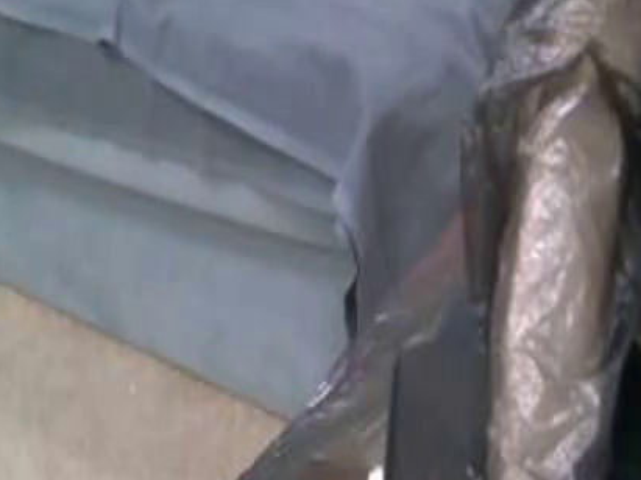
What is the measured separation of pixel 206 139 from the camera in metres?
0.599

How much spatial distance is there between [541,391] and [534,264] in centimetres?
1.3

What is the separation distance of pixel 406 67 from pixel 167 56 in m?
0.185

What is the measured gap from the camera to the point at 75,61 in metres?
0.660

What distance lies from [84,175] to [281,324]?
0.714 ft

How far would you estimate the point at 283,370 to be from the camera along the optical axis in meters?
0.688

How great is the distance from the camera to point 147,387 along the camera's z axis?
790mm

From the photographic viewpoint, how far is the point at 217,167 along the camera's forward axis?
1.974 feet

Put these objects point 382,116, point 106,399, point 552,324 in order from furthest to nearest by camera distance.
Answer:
point 106,399 > point 382,116 > point 552,324

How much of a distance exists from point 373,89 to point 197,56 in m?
0.144

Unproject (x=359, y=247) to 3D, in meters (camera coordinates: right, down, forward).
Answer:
(0.027, 0.004, 0.515)

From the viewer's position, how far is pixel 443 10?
0.577 metres

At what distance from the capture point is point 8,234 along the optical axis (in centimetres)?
88.4

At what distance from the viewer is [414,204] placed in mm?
540

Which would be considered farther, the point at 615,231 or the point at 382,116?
the point at 382,116

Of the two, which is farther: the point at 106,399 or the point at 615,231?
the point at 106,399

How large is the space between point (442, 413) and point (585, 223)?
3.5cm

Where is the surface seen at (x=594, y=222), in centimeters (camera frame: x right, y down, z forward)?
(3.6, -0.2, 9.7)

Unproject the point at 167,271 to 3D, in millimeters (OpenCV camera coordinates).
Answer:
(-136, 23, 725)

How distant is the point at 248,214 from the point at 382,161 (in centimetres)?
13.6

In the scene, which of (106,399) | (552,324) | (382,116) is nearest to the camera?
(552,324)

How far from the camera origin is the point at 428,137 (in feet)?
1.758
